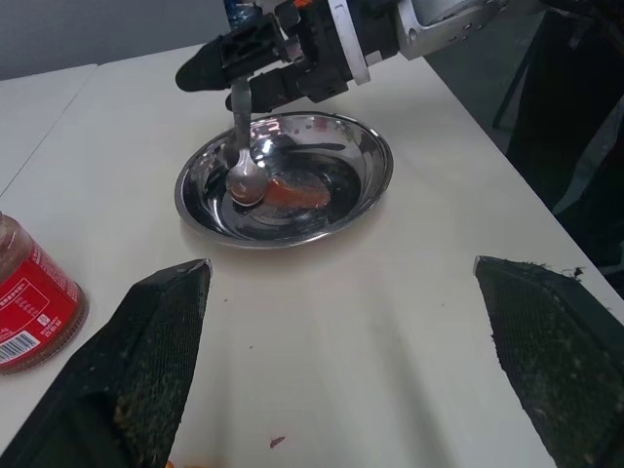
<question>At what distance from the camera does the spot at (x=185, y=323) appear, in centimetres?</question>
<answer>8.2 centimetres</answer>
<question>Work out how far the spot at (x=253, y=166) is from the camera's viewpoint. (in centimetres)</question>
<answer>26.2 centimetres</answer>
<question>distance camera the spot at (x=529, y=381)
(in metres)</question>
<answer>0.075 metres</answer>
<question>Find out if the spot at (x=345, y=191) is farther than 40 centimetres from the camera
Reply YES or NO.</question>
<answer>NO</answer>
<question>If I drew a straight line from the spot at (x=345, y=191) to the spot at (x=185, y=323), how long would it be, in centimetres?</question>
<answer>18.4 centimetres</answer>
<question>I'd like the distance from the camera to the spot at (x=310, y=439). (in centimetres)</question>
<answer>15.5 centimetres</answer>
